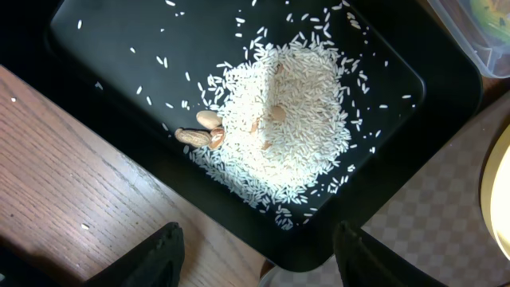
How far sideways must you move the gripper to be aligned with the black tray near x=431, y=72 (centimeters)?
right: 12.9
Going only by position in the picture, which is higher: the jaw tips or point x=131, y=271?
the jaw tips
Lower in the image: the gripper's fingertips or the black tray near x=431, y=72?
the gripper's fingertips
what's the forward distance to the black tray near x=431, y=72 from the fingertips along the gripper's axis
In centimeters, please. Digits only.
12.2
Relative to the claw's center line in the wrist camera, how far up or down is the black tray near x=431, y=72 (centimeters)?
up: 3.7
